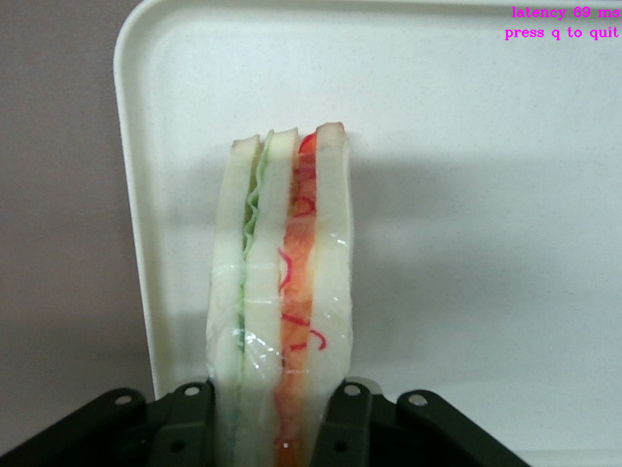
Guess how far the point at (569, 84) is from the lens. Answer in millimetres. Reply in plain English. About 175 millimetres from the camera.
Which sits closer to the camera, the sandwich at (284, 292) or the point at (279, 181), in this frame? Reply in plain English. The sandwich at (284, 292) is in front.
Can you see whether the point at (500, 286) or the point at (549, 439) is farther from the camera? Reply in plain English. It's the point at (549, 439).
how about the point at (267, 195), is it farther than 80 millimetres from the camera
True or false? True
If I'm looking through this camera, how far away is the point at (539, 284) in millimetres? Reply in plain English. Around 206 millimetres.
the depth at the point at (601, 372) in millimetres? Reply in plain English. Its depth is about 224 millimetres.
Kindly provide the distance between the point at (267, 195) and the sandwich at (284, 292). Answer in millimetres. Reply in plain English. It comes to 40 millimetres.
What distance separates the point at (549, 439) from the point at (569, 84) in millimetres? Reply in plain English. 212 millimetres or so.
